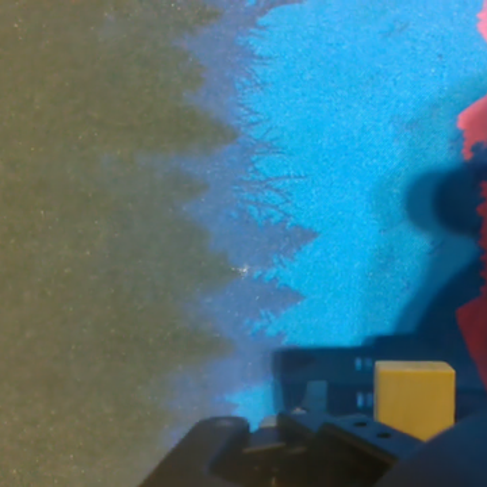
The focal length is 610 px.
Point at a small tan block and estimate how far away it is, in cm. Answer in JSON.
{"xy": [415, 384], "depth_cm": 20.0}
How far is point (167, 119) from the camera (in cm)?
23.8
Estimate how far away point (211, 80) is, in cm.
23.8
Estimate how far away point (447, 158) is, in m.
0.241
